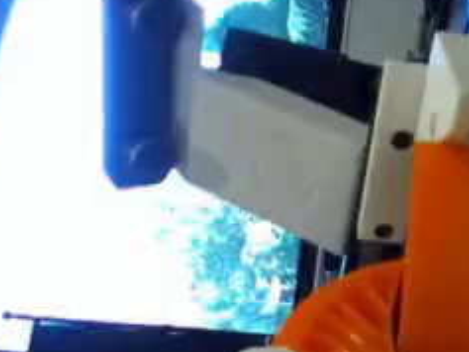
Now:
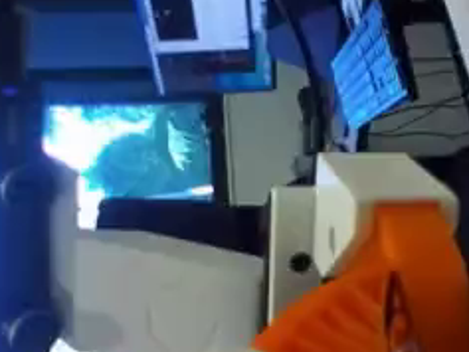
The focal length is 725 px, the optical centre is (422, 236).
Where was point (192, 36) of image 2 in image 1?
out of view
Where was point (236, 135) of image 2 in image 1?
[355, 22]
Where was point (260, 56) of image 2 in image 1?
out of view
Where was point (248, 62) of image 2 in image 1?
out of view
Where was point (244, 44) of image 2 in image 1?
out of view
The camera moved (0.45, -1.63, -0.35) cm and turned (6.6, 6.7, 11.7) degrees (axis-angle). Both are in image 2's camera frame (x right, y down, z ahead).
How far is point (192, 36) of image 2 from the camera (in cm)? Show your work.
In image 1: out of view, so can't triangulate
Depth by eye ~ 138.8 cm
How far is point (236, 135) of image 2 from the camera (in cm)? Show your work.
In image 1: (355, 22)
Lens distortion: small
Corrected for the turn = (355, 22) rotated by (-6.6, -6.7, -11.7) degrees = (238, 133)
Parallax in x = 238 - 236 = 2 px, too small to triangulate
Depth by eye ~ 192.1 cm
